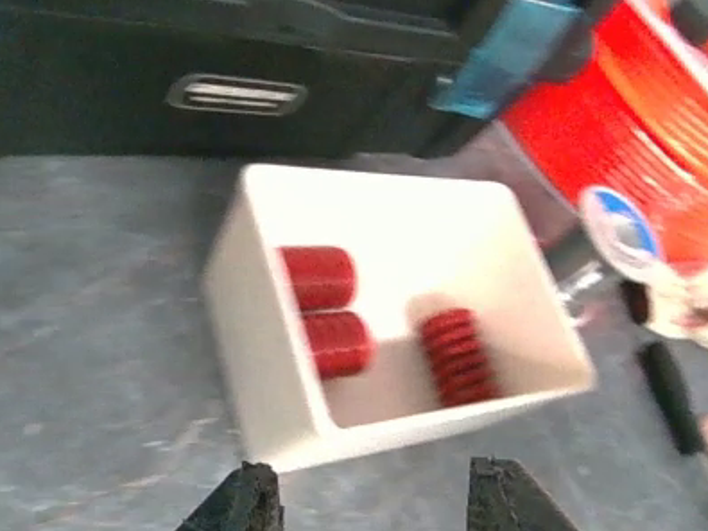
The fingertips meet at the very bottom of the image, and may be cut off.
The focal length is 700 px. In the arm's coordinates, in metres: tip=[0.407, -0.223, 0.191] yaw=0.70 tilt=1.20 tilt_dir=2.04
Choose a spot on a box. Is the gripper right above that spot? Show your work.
Box: pixel (271, 384)
Spot straight below the gripper: below the picture
Gap right in the picture ≈ 0.027 m
Gap up in the picture ≈ 0.102 m
Picture right, in the arm's axes = (cos(yaw), sin(yaw)) = (cos(0.70), sin(0.70)) = (0.765, 0.644)
Picture up, in the arm's axes = (-sin(yaw), cos(yaw)) = (-0.644, 0.765)
Move = gap right * picture right + gap up * picture up = 0.027 * (0.765, 0.644) + 0.102 * (-0.644, 0.765) = (-0.045, 0.095) m
New position = tip + move = (0.407, -0.223) + (-0.045, 0.095) = (0.362, -0.128) m
Length of the move = sqrt((-0.045)^2 + 0.095^2) = 0.105 m
Lined up (within 0.02 m)? 0.105 >= 0.02, so no
